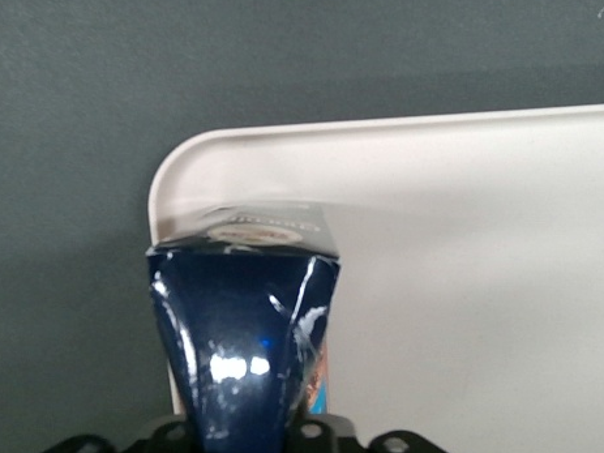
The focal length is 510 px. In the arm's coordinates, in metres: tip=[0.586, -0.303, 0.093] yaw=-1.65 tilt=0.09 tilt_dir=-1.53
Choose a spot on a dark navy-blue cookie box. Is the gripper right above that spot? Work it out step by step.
Dark navy-blue cookie box: at (247, 319)
Where the gripper would land: (250, 384)
Gap right in the image ≈ -0.001 m
Gap up in the image ≈ 0.037 m
Image right, in the arm's axes = (cos(yaw), sin(yaw)) = (cos(-1.65), sin(-1.65)) = (-0.079, -0.997)
Image up, in the arm's axes = (-sin(yaw), cos(yaw)) = (0.997, -0.079)
Move = gap right · image right + gap up · image up = -0.001 · (-0.079, -0.997) + 0.037 · (0.997, -0.079) = (0.037, -0.002) m
New position = tip + move = (0.586, -0.303) + (0.037, -0.002) = (0.623, -0.305) m
Distance to move = √(0.037² + (-0.002)²) = 0.037 m
Lined up (within 0.02 m)? 0.037 ≥ 0.02, so no
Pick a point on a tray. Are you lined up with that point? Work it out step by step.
Tray: at (492, 295)
Where the gripper would land: (250, 384)
Gap right in the image ≈ 0.100 m
Gap up in the image ≈ 0.015 m
Image right, in the arm's axes = (cos(yaw), sin(yaw)) = (cos(-1.65), sin(-1.65)) = (-0.079, -0.997)
Image up, in the arm's axes = (-sin(yaw), cos(yaw)) = (0.997, -0.079)
Move = gap right · image right + gap up · image up = 0.100 · (-0.079, -0.997) + 0.015 · (0.997, -0.079) = (0.007, -0.101) m
New position = tip + move = (0.586, -0.303) + (0.007, -0.101) = (0.593, -0.404) m
Distance to move = √(0.007² + (-0.101)²) = 0.101 m
Lined up (within 0.02 m)? 0.101 ≥ 0.02, so no
